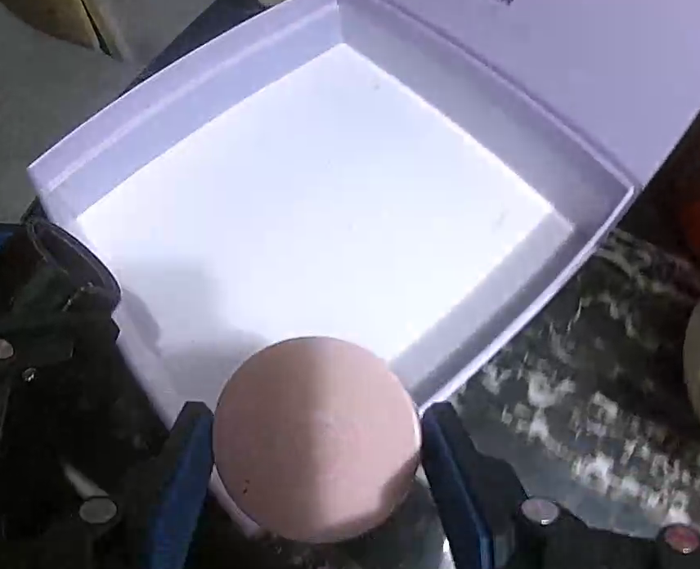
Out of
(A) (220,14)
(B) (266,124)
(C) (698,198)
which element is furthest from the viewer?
(A) (220,14)

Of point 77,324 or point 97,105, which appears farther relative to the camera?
point 97,105

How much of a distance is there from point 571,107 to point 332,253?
5.65 inches

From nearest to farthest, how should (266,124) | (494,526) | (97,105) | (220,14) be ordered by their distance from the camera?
(494,526), (266,124), (220,14), (97,105)

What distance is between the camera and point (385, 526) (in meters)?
0.211

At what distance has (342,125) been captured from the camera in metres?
0.297

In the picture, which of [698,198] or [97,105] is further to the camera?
[97,105]

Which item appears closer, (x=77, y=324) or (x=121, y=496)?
(x=121, y=496)

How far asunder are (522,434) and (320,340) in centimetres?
15.3

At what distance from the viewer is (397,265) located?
0.851 feet

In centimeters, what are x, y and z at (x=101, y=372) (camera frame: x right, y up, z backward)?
(-13.3, -4.8, -24.5)

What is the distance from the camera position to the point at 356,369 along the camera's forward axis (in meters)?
0.113

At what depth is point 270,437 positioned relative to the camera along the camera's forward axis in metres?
0.111

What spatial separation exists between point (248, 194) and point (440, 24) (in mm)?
146

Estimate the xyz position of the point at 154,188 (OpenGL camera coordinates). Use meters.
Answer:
(-0.119, 0.059, -0.287)

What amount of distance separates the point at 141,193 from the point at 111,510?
0.812 ft

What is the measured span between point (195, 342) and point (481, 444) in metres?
0.150

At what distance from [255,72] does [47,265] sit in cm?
21.2

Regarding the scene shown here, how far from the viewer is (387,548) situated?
20.7 centimetres

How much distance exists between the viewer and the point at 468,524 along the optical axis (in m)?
0.083

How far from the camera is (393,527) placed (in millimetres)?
211

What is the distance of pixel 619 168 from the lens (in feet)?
0.678

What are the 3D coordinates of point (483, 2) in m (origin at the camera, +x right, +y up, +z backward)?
(0.071, 0.144, -0.224)
